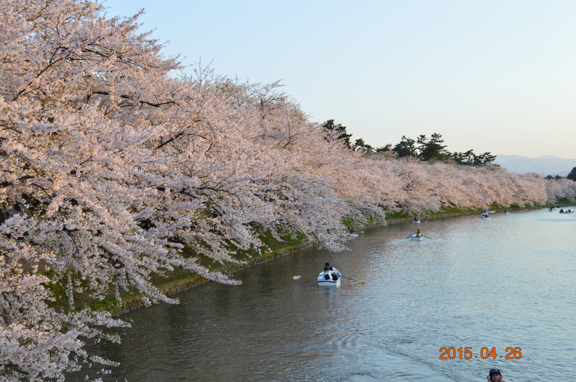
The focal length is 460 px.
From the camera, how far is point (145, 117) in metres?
18.2

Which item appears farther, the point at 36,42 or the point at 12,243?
the point at 36,42

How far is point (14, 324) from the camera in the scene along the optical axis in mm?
7914

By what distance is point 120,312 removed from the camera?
17.6 metres

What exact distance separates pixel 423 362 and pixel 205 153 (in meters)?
11.5

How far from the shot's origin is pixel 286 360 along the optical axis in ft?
44.9

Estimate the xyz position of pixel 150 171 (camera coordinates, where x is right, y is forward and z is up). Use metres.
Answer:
(-5.06, 17.02, 0.71)

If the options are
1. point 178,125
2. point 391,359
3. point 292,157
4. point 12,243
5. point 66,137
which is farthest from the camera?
point 292,157

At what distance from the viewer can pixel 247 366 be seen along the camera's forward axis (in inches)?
525

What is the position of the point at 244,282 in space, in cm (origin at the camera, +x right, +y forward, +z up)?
(-224, 2409, -479)

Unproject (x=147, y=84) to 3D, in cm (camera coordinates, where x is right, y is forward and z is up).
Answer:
(-536, 1761, 406)

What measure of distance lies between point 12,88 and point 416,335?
561 inches

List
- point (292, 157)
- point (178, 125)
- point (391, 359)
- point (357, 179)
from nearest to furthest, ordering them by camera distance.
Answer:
point (391, 359), point (178, 125), point (292, 157), point (357, 179)

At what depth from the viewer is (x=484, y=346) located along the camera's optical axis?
14578mm

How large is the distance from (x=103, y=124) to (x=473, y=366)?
471 inches

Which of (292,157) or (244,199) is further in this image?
(292,157)

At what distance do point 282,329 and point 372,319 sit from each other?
11.7 feet

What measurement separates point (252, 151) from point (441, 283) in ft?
38.7

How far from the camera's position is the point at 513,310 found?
1838cm

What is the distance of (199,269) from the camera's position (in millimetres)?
16219

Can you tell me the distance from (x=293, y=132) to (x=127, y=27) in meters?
19.6

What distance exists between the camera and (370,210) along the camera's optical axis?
47875 millimetres

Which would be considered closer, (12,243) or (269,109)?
(12,243)
